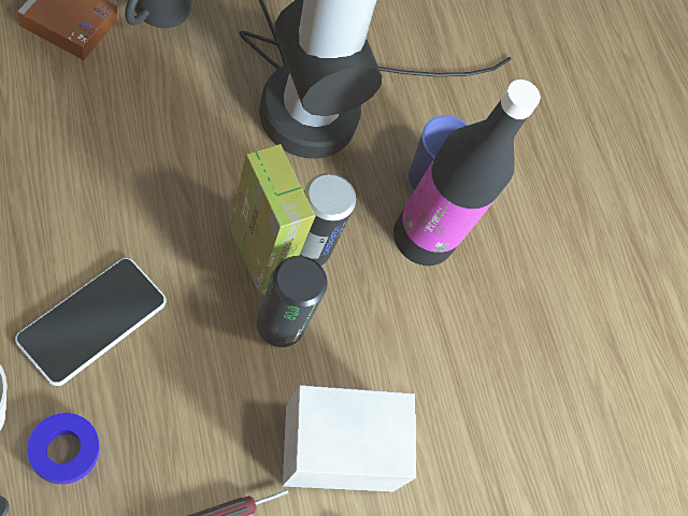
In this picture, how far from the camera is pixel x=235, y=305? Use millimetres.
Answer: around 951 mm
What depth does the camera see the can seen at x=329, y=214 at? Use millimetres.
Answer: around 867 mm
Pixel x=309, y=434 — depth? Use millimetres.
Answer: around 824 mm
